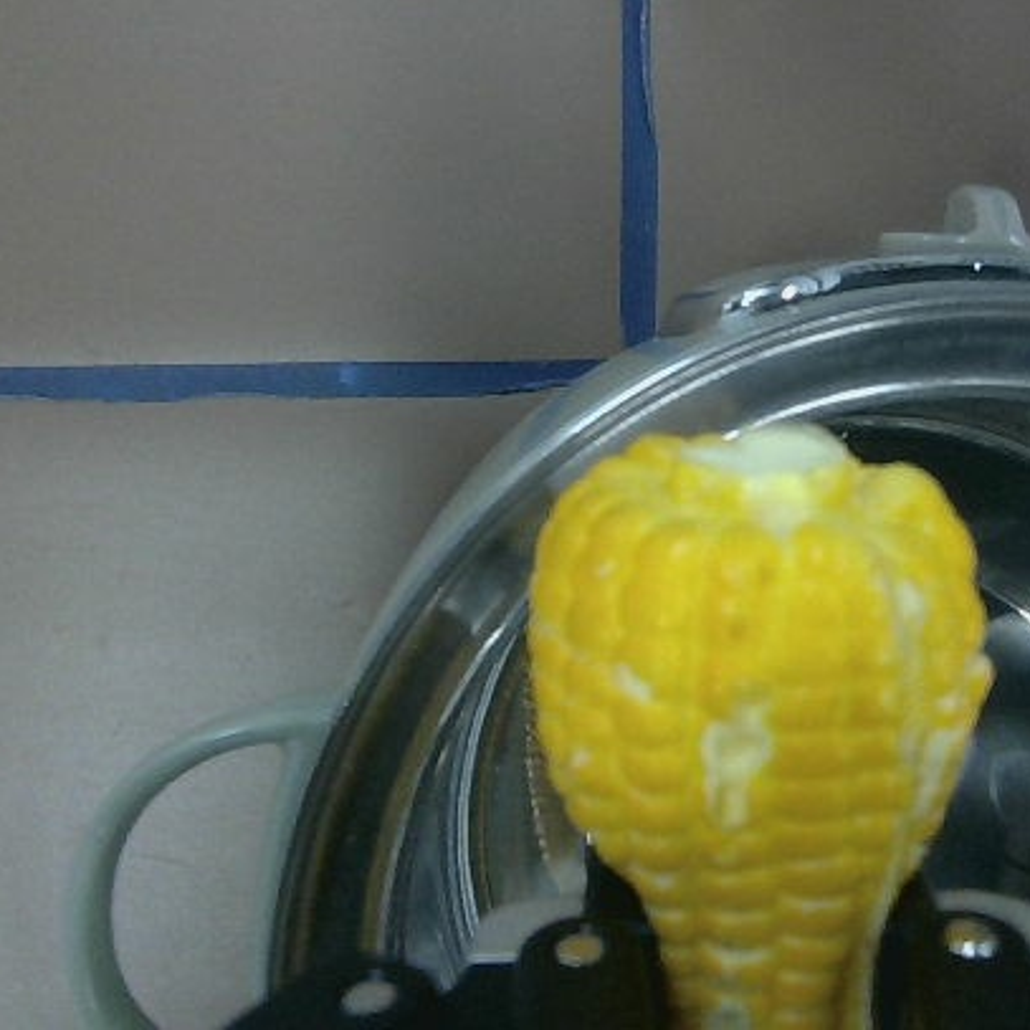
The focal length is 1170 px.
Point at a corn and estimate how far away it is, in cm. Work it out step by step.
Pixel: (760, 669)
Endpoints: (540, 727), (973, 727)
Apparent size = 973 - 540 = 433 px
Real size ≈ 4.9 cm
Distance = focal length * real size / apparent size = 1170 * 4.9 / 433 = 13.2 cm
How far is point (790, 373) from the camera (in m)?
0.185
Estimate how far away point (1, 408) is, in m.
0.316
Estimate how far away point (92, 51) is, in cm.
31.6
